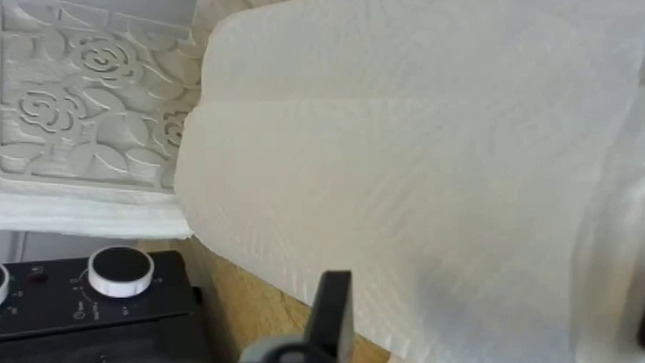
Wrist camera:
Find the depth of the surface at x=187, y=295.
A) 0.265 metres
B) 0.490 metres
B
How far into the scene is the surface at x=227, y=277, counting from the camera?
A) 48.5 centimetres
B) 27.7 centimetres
A
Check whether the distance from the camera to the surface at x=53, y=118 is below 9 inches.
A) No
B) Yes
A
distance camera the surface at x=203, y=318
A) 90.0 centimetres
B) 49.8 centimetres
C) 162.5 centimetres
B
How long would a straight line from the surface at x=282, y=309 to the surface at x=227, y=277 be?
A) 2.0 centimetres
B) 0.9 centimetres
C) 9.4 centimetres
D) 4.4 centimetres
C
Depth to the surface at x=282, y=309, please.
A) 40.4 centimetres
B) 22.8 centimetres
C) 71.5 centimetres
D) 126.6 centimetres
A
